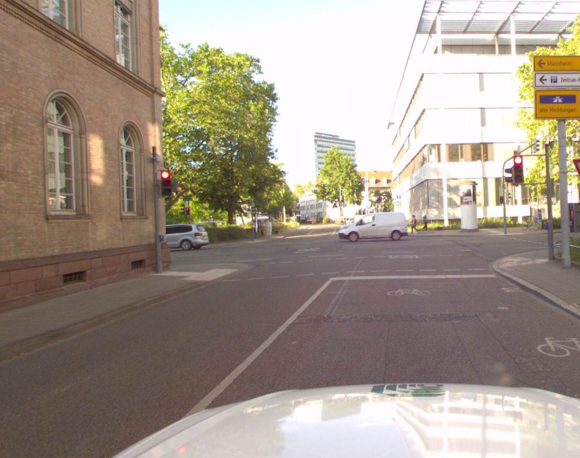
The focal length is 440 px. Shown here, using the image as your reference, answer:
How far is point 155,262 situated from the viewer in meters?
15.8

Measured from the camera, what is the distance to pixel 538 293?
7.76m

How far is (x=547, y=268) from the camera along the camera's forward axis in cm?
1019

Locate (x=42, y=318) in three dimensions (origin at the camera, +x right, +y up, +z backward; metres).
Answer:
(-4.06, -1.50, -9.06)

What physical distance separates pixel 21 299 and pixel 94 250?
280cm

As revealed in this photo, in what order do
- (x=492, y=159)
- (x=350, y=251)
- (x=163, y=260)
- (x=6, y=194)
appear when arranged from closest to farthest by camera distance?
(x=6, y=194) < (x=163, y=260) < (x=350, y=251) < (x=492, y=159)

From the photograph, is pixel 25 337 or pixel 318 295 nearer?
pixel 25 337

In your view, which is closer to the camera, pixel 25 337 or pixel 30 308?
pixel 25 337

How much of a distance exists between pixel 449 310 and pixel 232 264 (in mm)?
11785

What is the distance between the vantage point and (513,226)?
1412 inches

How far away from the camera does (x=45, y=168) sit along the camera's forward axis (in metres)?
11.0

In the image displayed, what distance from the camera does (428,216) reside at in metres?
44.6

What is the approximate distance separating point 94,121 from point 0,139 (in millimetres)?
3219

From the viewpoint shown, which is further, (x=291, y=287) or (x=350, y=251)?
(x=350, y=251)

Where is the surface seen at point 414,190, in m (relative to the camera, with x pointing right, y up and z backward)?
(16.65, 5.07, -55.95)

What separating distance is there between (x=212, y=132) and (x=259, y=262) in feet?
53.6

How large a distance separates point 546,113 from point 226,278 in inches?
392

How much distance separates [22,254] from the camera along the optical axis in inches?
408

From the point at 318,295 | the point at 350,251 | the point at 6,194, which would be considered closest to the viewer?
the point at 318,295

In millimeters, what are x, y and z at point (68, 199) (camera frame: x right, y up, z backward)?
(-5066, 733, -12413)

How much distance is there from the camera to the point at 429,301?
7762mm

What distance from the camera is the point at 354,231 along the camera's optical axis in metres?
28.0

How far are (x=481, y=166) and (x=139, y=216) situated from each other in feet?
126
